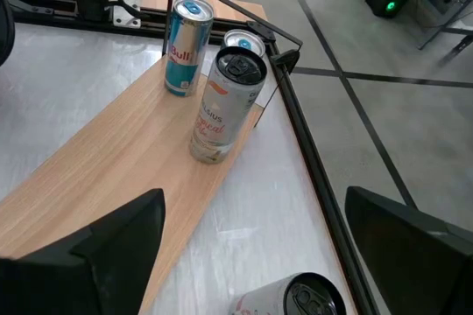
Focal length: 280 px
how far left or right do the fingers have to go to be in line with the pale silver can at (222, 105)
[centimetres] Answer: left by 1.3 cm
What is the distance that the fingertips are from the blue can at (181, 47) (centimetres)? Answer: ~30.7 cm
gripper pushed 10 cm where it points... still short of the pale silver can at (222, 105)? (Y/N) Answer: Y
